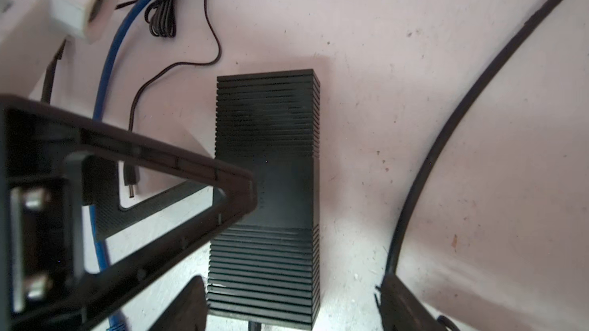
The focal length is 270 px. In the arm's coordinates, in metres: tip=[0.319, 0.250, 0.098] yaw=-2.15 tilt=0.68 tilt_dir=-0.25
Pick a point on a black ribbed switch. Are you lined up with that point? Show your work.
Black ribbed switch: pixel (267, 154)
Spot straight below the gripper: (313, 250)
Offset right in the picture ~ -0.028 m
Offset up in the picture ~ 0.051 m
Picture right, in the arm's axes = (cos(yaw), sin(yaw)) = (cos(-2.15), sin(-2.15)) = (-0.547, -0.837)
Picture up, in the arm's axes = (-sin(yaw), cos(yaw)) = (0.837, -0.547)
Move = offset right * picture right + offset up * picture up = -0.028 * (-0.547, -0.837) + 0.051 * (0.837, -0.547) = (0.058, -0.004) m
Goal = tip + move = (0.319, 0.250) + (0.058, -0.004) = (0.377, 0.246) m
Length of the move = sqrt(0.058**2 + (-0.004)**2) = 0.058 m
Lined up (within 0.02 m)? 0.058 >= 0.02, so no
